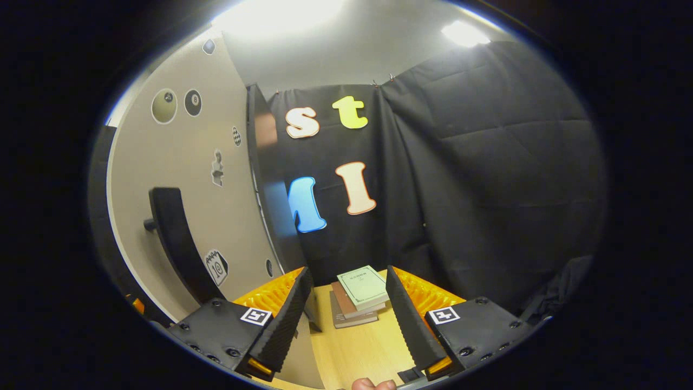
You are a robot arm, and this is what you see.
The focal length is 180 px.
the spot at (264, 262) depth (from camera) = 30.9 cm.
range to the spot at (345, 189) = 92.4 cm.
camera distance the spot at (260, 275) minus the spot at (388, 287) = 14.2 cm.
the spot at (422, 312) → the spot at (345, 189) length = 86.4 cm.
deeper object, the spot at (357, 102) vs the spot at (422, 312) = The spot at (357, 102).
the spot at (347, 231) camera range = 92.0 cm.
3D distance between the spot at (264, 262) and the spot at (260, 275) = 3.8 cm.
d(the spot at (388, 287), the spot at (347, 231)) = 79.5 cm.
